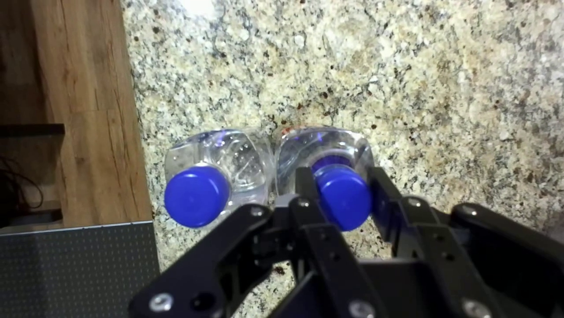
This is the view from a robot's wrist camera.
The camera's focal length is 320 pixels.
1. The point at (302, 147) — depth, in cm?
Approximately 19.2 centimetres.
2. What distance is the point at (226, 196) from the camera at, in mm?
Approximately 167 millimetres.
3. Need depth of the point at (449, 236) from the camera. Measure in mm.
Approximately 98 millimetres.
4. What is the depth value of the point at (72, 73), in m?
Approximately 1.172 metres.
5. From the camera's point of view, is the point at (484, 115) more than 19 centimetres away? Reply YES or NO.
YES.
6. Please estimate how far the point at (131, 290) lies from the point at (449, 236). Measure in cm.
Approximately 141.6 centimetres.
